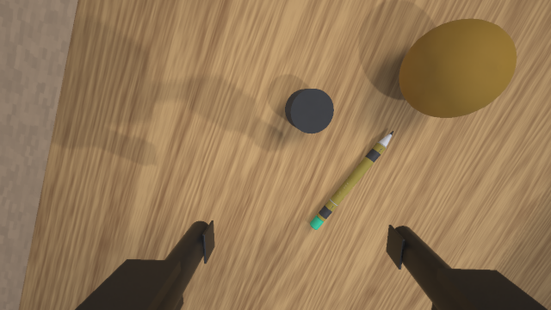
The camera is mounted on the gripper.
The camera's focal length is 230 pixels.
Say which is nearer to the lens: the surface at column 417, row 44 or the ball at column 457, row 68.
Closer: the ball at column 457, row 68
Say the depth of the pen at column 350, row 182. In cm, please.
Roughly 21.0 cm from the viewpoint.
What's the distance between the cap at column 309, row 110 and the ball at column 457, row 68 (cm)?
Close to 9.3 cm.
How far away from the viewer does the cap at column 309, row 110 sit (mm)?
173 mm, roughly.
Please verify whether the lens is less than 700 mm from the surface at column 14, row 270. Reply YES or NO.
NO.
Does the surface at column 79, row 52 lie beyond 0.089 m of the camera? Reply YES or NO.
YES.
